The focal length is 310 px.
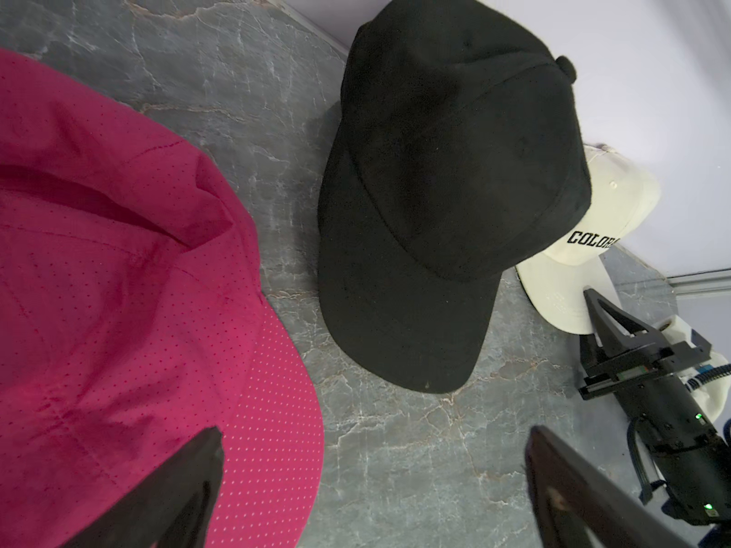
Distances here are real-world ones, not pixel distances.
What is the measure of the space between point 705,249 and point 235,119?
72.9 centimetres

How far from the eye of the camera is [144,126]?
14.4cm

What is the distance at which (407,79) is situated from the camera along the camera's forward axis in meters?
0.16

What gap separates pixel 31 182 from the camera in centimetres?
13.2

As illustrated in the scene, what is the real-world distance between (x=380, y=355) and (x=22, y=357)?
167 mm

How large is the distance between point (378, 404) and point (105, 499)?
154 mm

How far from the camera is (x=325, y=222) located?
197 mm

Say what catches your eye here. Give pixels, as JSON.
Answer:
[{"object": "cream cap", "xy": [599, 209]}]

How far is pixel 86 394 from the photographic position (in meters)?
0.14

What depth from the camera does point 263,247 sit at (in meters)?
0.20

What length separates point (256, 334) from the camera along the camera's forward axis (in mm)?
178

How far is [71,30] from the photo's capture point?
0.17m

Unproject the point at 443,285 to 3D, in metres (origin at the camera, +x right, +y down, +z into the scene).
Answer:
(0.059, 0.008, 0.232)

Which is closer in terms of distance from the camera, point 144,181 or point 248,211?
point 144,181

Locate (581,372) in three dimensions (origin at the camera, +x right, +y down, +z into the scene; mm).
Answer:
(261, 112, 372)

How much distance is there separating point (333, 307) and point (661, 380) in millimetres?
303

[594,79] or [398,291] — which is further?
[594,79]
